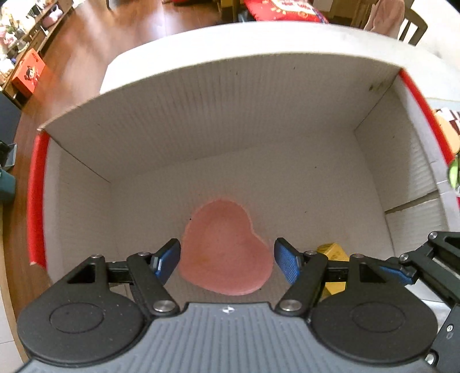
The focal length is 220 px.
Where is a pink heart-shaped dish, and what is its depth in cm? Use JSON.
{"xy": [226, 248], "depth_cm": 15.8}
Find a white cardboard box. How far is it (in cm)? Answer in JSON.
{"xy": [218, 115], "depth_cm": 15.1}
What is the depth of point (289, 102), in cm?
15.2
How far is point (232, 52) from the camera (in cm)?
25.3
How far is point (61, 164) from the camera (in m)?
0.119
